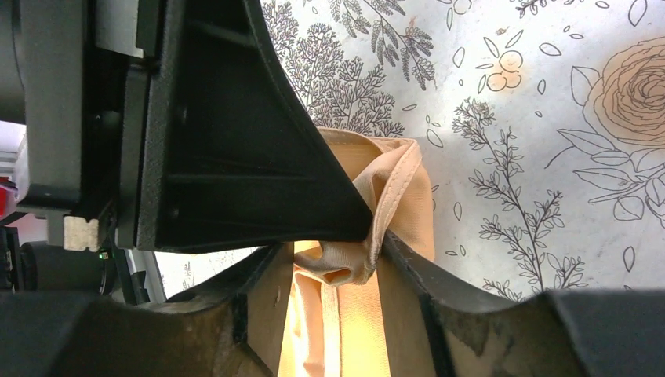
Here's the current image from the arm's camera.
jaw tip to the cloth at x=333, y=345 distance:
6.9 centimeters.
